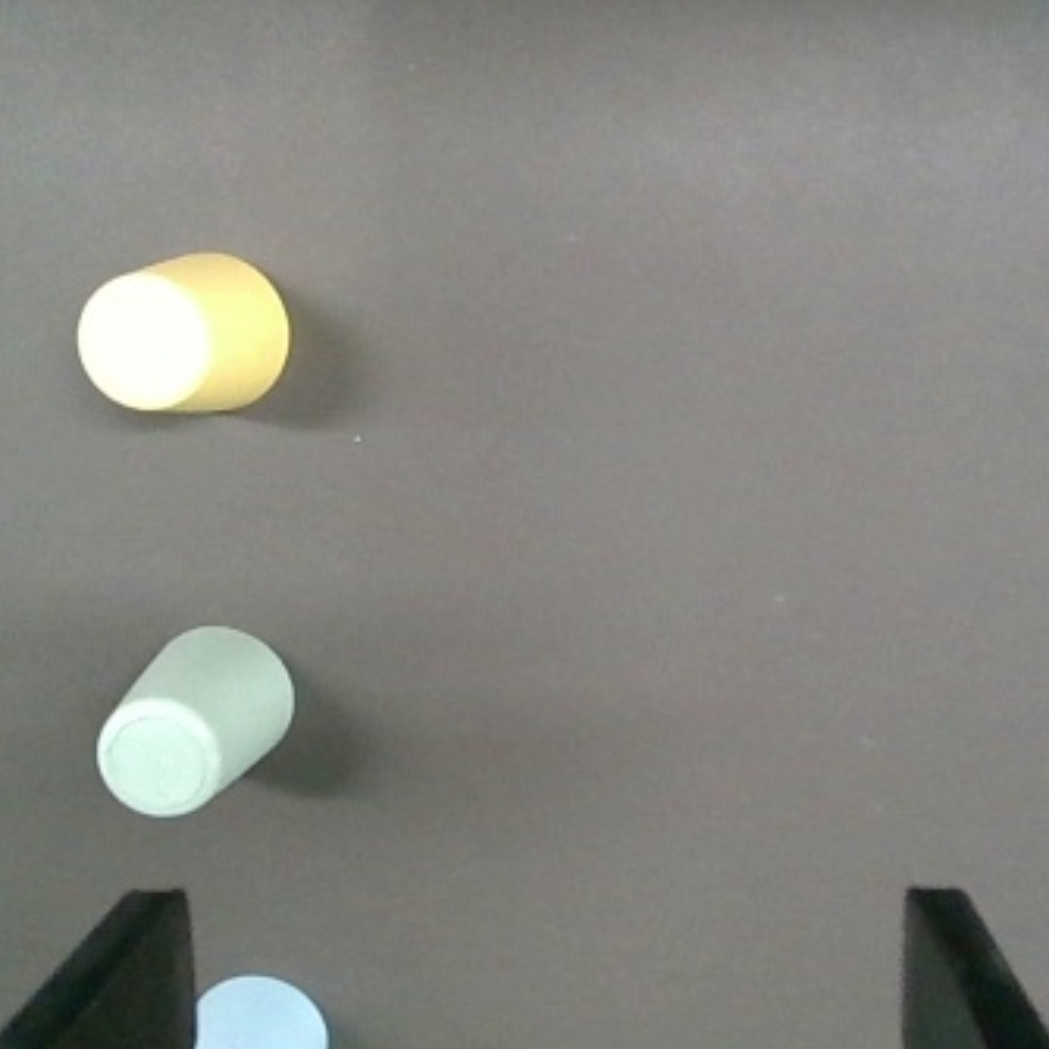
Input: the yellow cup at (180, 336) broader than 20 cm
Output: No.
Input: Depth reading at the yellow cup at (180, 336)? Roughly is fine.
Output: 50 cm.
